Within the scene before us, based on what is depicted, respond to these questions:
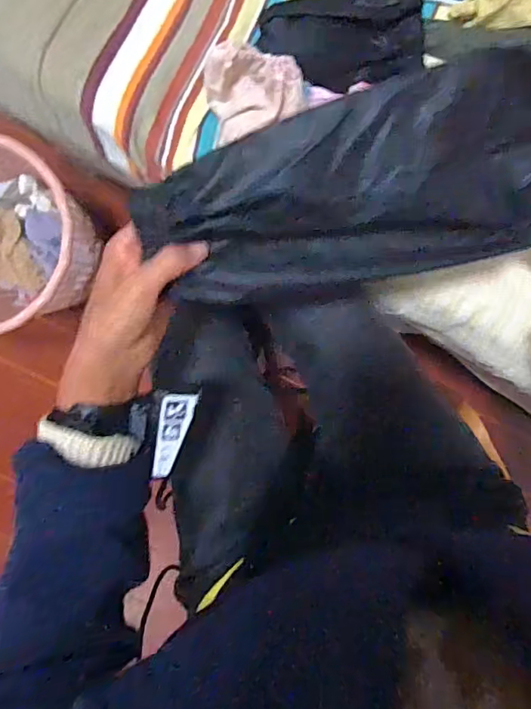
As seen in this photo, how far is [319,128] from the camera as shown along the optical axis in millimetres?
311

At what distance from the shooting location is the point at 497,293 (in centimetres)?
51.0

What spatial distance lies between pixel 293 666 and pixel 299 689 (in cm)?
1.7

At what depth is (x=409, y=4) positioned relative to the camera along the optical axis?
0.451 metres

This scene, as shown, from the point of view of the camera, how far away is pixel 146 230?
1.130 ft

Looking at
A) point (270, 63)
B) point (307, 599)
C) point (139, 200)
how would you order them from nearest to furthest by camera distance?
1. point (139, 200)
2. point (270, 63)
3. point (307, 599)

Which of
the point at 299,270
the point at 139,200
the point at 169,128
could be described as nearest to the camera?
the point at 139,200

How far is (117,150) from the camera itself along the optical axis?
21.68 inches

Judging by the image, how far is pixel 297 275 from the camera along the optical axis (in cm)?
37.5

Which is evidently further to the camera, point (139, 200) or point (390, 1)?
point (390, 1)

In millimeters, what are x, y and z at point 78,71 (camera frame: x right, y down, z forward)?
(-190, -296, 520)

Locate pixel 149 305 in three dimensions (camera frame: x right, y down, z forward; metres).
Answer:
(-0.076, -0.036, 0.352)

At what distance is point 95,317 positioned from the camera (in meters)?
0.348

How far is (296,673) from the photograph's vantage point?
0.451 meters

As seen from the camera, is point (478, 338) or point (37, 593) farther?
point (478, 338)

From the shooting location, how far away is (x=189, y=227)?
1.105 ft

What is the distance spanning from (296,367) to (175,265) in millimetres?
217

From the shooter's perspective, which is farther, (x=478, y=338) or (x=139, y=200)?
(x=478, y=338)

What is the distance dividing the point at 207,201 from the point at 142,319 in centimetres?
9.2

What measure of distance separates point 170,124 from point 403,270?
31.4 centimetres

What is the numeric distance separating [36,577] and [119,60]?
47.8cm

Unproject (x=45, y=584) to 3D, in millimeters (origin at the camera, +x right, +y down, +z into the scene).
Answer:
(-140, 147, 369)

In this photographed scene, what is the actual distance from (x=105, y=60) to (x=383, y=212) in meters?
0.369
